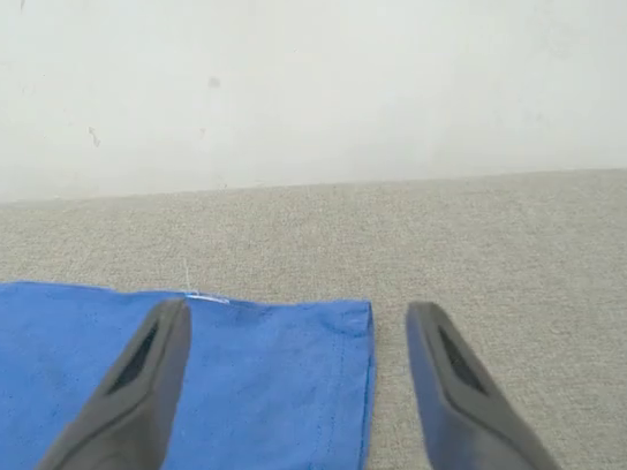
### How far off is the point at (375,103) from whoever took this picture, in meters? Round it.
approx. 0.56 m

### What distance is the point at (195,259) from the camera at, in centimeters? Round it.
approx. 35 cm

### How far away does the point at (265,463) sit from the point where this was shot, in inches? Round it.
approx. 9 in

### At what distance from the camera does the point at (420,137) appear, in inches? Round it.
approx. 23 in

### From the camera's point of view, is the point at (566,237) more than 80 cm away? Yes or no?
no

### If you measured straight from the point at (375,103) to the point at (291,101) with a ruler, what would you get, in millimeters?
approx. 81 mm

